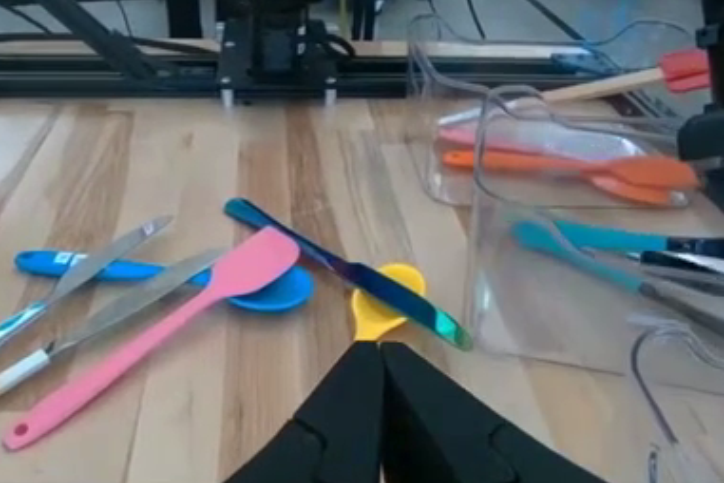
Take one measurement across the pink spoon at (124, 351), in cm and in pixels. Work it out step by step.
Actual size ≈ 19.7 cm
Endpoints: (12, 428), (289, 240)
Size in pixels = √((289 - 12)² + (428 - 240)²) = 335 px
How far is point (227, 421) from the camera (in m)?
0.329
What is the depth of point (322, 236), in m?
0.462
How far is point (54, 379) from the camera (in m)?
0.345
